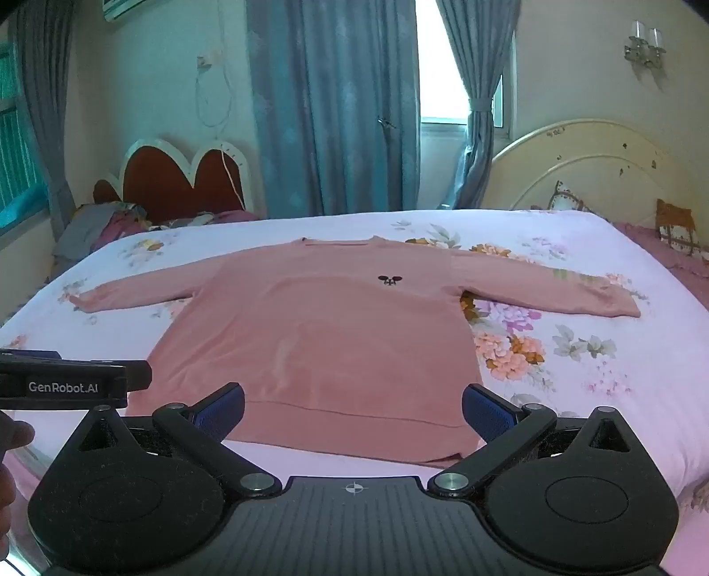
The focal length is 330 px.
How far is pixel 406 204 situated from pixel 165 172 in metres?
1.478

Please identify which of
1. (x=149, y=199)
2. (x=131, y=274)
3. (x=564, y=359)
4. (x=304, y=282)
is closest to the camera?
(x=564, y=359)

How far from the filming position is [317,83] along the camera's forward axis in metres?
1.360

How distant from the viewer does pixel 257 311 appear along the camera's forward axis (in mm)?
548

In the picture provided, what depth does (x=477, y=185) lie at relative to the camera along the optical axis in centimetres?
150.2

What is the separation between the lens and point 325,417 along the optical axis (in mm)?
356

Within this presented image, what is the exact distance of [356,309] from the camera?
1.757ft

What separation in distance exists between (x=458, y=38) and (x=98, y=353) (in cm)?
182.3

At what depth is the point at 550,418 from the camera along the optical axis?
0.251 feet

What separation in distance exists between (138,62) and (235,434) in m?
2.312

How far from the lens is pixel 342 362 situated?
0.431m

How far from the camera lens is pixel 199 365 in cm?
44.1

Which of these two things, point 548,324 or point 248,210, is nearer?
point 548,324

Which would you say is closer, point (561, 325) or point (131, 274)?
point (561, 325)

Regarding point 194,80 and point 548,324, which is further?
point 194,80

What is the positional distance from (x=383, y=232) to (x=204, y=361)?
52.9 centimetres

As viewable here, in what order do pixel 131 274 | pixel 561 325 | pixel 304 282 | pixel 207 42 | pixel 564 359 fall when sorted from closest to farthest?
1. pixel 564 359
2. pixel 561 325
3. pixel 304 282
4. pixel 131 274
5. pixel 207 42

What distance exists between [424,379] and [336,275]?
30.7cm

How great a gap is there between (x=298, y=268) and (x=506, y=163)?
1378 millimetres

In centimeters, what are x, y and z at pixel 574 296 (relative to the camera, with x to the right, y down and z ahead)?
(42.0, -2.1, 51.0)

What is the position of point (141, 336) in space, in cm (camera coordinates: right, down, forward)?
(-37.7, 5.4, 51.2)

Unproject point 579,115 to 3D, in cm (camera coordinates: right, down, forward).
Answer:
(125.3, -103.8, 122.9)

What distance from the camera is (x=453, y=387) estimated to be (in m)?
0.376
